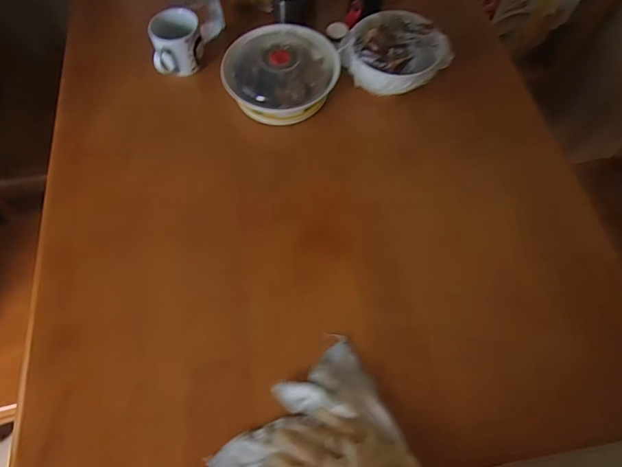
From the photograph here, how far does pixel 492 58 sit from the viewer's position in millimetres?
709

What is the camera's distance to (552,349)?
0.516 m

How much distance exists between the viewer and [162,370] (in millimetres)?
511

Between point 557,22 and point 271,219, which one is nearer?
point 271,219

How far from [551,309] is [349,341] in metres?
0.271

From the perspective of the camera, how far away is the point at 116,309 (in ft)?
1.743

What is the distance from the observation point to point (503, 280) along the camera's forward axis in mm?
559

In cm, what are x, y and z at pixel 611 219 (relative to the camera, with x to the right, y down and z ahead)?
(84.0, -3.9, 112.7)

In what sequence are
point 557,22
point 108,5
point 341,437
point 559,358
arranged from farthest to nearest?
point 557,22
point 108,5
point 559,358
point 341,437

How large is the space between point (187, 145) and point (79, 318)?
31.6cm

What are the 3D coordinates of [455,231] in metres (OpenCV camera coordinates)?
(0.215, -0.004, 0.600)

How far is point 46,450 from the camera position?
0.463 m

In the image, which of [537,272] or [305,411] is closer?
[305,411]

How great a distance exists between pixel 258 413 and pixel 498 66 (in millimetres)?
678

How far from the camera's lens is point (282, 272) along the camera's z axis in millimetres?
569

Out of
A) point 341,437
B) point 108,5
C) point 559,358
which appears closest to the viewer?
point 341,437

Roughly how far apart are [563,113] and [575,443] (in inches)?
44.48

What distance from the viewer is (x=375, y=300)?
561 millimetres

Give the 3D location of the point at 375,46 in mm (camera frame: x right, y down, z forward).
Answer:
(102, -295, 636)

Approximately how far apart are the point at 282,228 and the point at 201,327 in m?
0.181

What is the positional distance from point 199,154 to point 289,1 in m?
0.334

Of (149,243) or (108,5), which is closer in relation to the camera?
(149,243)

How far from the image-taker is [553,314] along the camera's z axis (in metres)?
0.529
